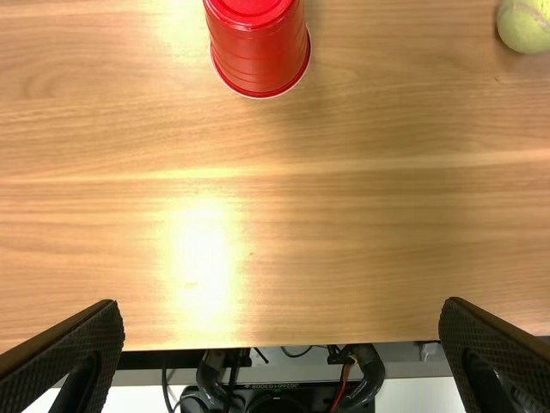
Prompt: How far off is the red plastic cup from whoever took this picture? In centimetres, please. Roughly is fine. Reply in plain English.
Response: In this image, the depth of the red plastic cup is roughly 24 cm.

